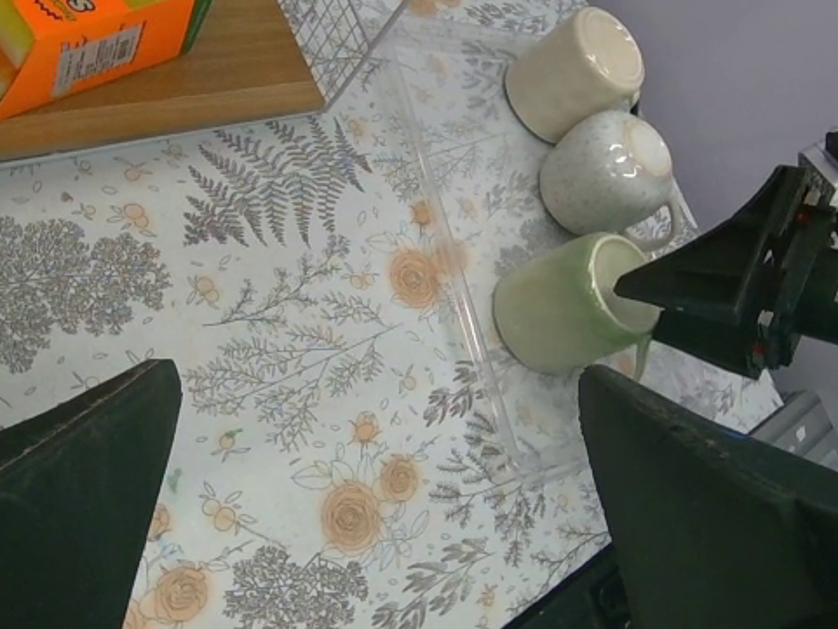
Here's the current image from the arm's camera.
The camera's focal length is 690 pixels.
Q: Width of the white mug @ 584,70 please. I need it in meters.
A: That'd be about 0.079 meters.
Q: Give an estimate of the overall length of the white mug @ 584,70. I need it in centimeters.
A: 11.3 centimeters end to end.
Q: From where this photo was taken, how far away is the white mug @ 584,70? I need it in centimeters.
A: I'd say 54.7 centimeters.
